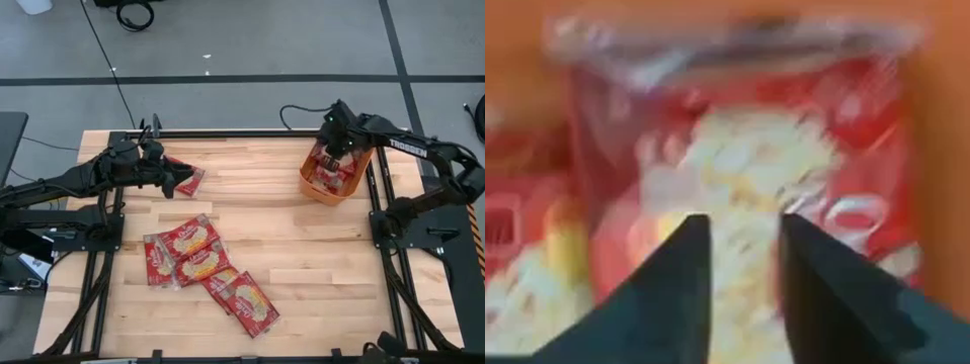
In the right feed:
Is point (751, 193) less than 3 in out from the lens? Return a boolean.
false

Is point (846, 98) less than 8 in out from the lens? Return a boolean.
true

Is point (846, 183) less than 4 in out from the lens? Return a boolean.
false

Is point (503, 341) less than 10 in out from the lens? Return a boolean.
true

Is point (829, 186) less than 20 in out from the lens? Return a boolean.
true

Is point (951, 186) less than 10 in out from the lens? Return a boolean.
true

